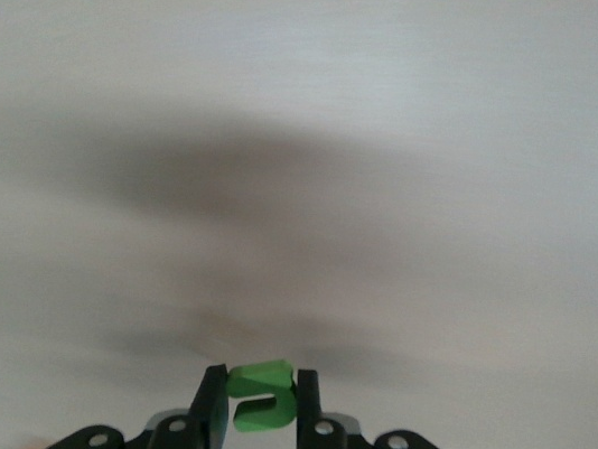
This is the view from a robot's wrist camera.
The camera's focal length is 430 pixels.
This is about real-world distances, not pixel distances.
The segment joining point (276, 29) and point (325, 124) has a length of 0.039 meters.
The range from the camera to point (270, 186) is 0.174 meters.
Going straight from point (58, 48) to point (289, 418) covers 0.160 meters.
